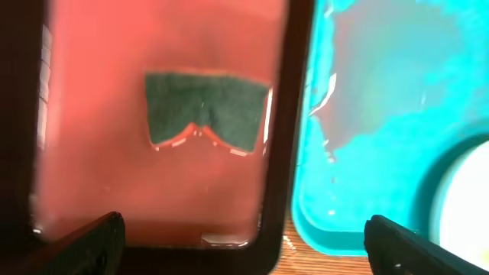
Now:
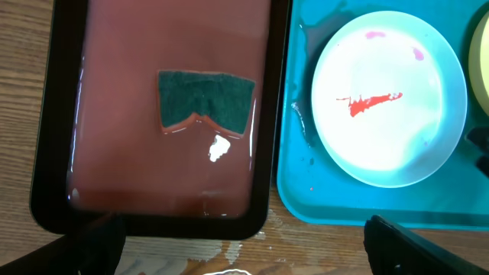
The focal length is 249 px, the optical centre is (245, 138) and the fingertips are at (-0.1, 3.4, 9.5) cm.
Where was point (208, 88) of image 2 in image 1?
[209, 95]
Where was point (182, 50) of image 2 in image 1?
[177, 43]
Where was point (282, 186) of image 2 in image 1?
[297, 208]
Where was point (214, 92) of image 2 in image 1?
[216, 100]
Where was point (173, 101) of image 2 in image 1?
[164, 111]
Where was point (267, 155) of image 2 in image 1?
[282, 174]
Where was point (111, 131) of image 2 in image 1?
[85, 147]
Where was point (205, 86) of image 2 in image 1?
[204, 93]
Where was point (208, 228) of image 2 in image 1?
[206, 264]
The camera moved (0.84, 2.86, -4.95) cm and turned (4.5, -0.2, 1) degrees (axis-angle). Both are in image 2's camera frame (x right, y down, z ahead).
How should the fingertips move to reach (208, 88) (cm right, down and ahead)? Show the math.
Match in image 1: (209, 95)
Lens distortion: small
With the camera's turn undone = (209, 95) rotated by (-4.5, 0.2, -1) degrees = (210, 116)
Disparity in y = 116 − 88 = 28 px
Pixels from centre = 116 − 138 = -22 px
Depth = (focal length × move down − pixels from centre × move ahead) ÷ disparity = (249 × 2.86 − (-22) × (-4.95)) ÷ 28 = (712.14 − 108.9) ÷ 28 = 603.24 ÷ 28 = 21.5 cm
Right of the camera = (x − centre x) × depth ÷ focal length = (208 − 245) × 21.5 ÷ 249 = -3.2 cm
Down from the camera = (y − centre y) × depth ÷ focal length = (88 − 138) × 21.5 ÷ 249 = -4.3 cm
Offset = (right, down, depth) − fingertips = (-3.2, -4.3, 21.5) − (-0.1, 3.4, 9.5) = (-3.1, -7.7, 12.0) cm
Between the fingers? no
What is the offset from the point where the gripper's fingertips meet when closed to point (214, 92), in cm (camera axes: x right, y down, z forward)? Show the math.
Match in image 1: (216, 100)
Lens distortion: small
With the camera's turn undone = (216, 100) rotated by (-4.5, 0.2, -1) degrees = (217, 120)
Disparity in y = 120 − 92 = 28 px
Pixels from centre = 120 − 138 = -18 px
Depth = (focal length × move down − pixels from centre × move ahead) ÷ disparity = (249 × 2.86 − (-18) × (-4.95)) ÷ 28 = (712.14 − 89.1) ÷ 28 = 623.04 ÷ 28 = 22.3 cm
Right of the camera = (x − centre x) × depth ÷ focal length = (214 − 245) × 22.3 ÷ 249 = -2.8 cm
Down from the camera = (y − centre y) × depth ÷ focal length = (92 − 138) × 22.3 ÷ 249 = -4.1 cm
Offset = (right, down, depth) − fingertips = (-2.8, -4.1, 22.3) − (-0.1, 3.4, 9.5) = (-2.7, -7.5, 12.8) cm
Between the fingers? no
